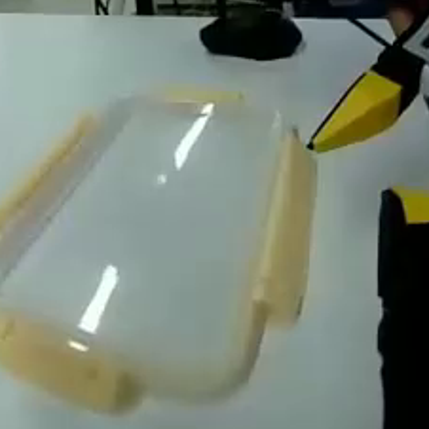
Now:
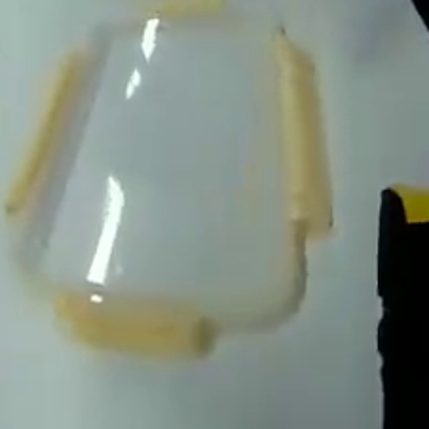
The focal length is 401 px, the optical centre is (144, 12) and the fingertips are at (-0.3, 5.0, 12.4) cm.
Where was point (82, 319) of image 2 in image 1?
[19, 344]
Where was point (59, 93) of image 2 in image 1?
[66, 147]
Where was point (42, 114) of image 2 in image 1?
[45, 156]
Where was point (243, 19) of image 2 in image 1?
[258, 117]
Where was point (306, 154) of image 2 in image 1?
[285, 242]
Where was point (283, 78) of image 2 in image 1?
[281, 173]
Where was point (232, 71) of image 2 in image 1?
[235, 160]
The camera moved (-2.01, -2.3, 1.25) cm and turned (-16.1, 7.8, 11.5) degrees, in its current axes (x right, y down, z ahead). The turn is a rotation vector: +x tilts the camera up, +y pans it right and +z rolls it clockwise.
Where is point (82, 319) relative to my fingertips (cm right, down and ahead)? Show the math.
Same point in image 1: (19, 344)
Lens distortion: too large to triangulate
Estimated depth ≈ 13.4 cm
Right of the camera ≈ -2.7 cm
Down from the camera ≈ 13.2 cm
Offset = (right, down, depth) - fingertips = (-2.7, 13.2, 13.4) - (-0.3, 5.0, 12.4) = (-2.4, 8.2, 1.0) cm
Would the fingertips close on that exact spot? no
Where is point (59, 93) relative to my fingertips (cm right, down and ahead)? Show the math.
Same point in image 1: (66, 147)
Lens distortion: too large to triangulate
Estimated depth ≈ 24.2 cm
Right of the camera ≈ -5.3 cm
Down from the camera ≈ 5.0 cm
Offset = (right, down, depth) - fingertips = (-5.3, 5.0, 24.2) - (-0.3, 5.0, 12.4) = (-5.0, 0.0, 11.8) cm
Would the fingertips close on that exact spot? no
